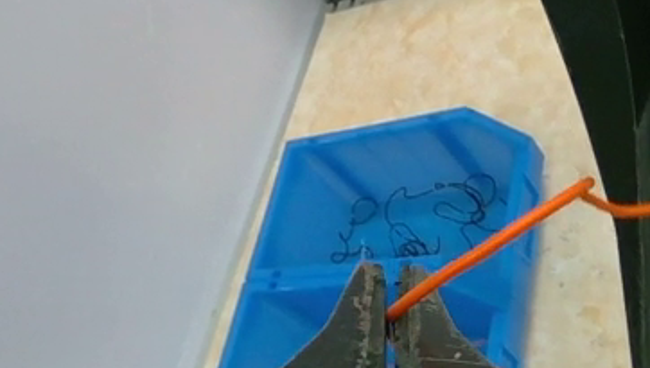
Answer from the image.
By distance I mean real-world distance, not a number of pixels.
The direct distance between point 589,341 and point 58,255 works out to 502 millimeters.
Looking through the camera, point 325,218 is about 791 millimeters away.
From the viewpoint of this photo, point 58,255 is 775 millimeters away.
In this image, the depth of point 207,110 is roughly 935 millimeters.
The distance between the lens and point 462,297 is 597 millimeters.
